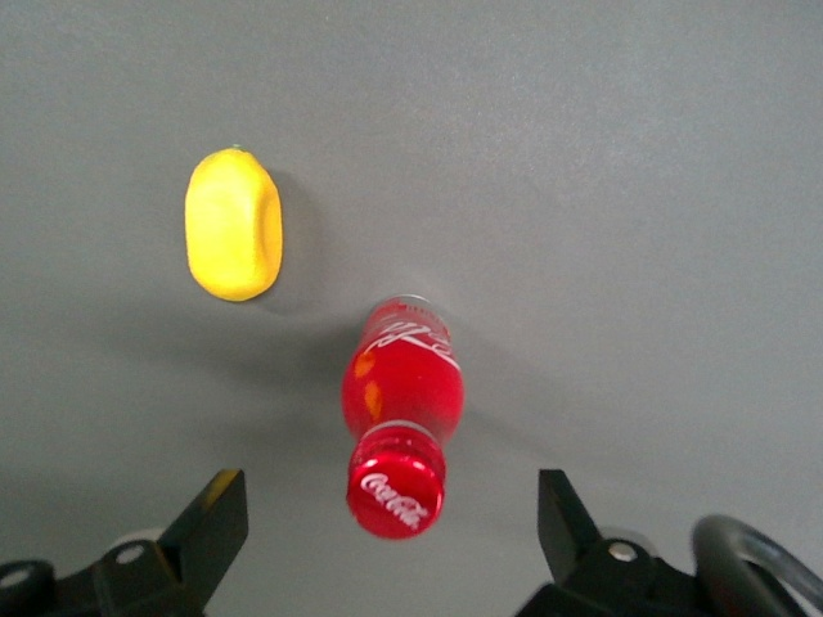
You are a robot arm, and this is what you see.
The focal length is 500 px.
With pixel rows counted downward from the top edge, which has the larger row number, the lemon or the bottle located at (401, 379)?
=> the bottle
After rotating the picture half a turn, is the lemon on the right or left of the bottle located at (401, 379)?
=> right
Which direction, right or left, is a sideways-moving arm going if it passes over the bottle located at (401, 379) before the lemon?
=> left
